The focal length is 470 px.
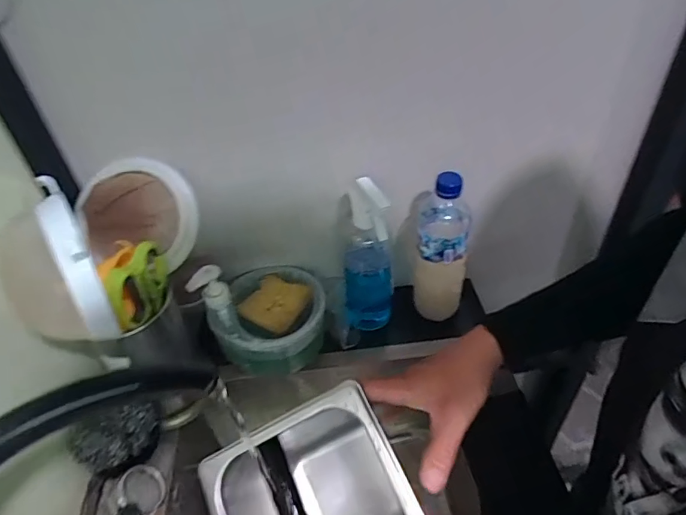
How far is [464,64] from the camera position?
508 millimetres

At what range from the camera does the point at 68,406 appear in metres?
0.239

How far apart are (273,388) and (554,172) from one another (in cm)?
48.2

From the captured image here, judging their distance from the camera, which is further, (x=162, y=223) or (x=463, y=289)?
(x=463, y=289)

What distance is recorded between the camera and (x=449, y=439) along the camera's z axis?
0.380 metres

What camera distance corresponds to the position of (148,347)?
55.2cm

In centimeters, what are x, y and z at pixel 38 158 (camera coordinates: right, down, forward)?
(-32.2, -10.4, 49.4)

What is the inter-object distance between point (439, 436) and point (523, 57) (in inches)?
16.41

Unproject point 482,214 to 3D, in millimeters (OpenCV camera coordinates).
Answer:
(200, -62, 668)

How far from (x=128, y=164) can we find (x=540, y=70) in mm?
485

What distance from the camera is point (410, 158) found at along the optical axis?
592 mm

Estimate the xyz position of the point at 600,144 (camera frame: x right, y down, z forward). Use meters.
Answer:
(0.346, -0.152, 0.628)

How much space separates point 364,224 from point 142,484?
373 millimetres

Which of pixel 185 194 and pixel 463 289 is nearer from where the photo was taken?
pixel 185 194

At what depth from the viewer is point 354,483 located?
0.555m

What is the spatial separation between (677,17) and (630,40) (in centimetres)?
5.4

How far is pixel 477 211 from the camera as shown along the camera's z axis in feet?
2.181

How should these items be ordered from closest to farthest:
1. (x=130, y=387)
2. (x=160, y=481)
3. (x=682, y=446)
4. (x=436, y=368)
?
(x=130, y=387) < (x=682, y=446) < (x=436, y=368) < (x=160, y=481)

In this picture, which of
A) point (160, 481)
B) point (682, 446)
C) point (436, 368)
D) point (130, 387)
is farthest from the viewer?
point (160, 481)

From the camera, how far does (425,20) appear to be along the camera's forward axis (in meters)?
0.440

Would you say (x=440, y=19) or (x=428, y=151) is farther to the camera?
(x=428, y=151)

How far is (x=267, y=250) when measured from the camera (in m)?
0.652

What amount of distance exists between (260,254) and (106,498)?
1.097 feet
